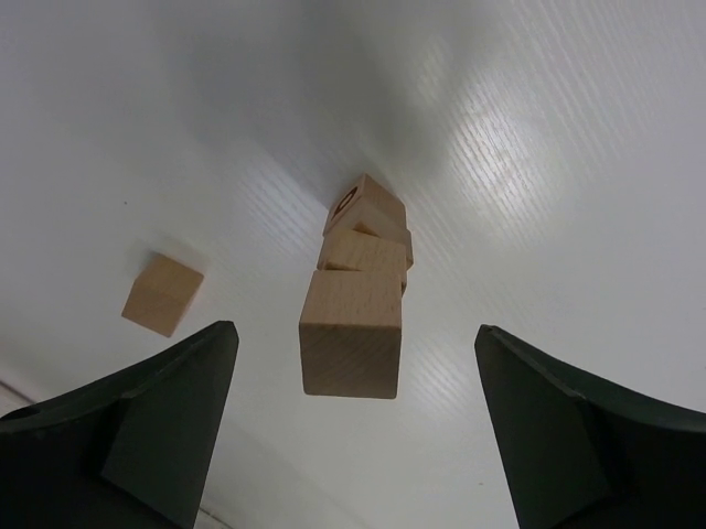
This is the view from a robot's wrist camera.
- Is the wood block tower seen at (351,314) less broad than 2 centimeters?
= No
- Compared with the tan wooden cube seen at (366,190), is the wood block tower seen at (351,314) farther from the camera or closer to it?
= closer
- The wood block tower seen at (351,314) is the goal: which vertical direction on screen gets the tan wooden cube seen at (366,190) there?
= down
